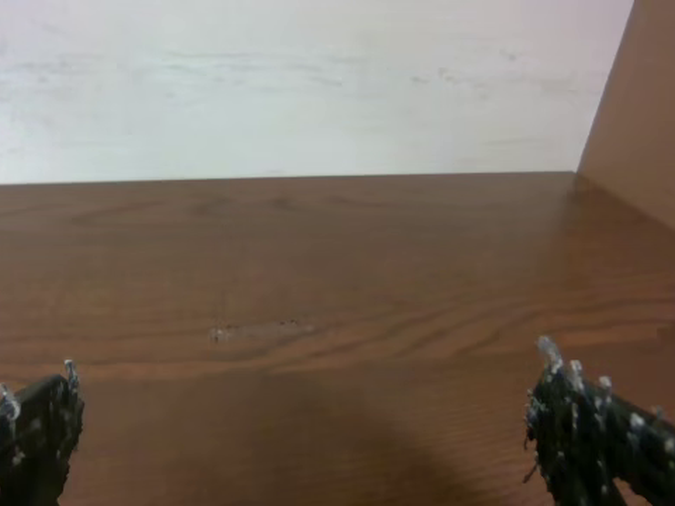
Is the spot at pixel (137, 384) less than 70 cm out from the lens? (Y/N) Y
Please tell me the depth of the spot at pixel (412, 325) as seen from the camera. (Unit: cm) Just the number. 38.2
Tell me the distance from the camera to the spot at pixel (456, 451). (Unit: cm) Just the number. 28.4
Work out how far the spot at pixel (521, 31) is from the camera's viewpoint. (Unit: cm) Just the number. 59.5
